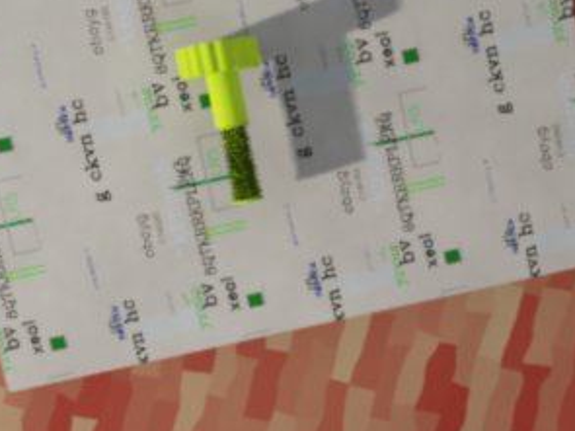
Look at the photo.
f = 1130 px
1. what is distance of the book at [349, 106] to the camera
The depth is 16.6 in.
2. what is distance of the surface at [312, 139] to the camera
The depth is 16.7 in.
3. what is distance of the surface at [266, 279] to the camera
The depth is 17.0 in.
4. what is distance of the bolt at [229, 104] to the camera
The depth is 15.9 in.
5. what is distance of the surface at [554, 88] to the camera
The depth is 16.4 in.
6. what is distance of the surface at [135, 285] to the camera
The depth is 17.1 in.
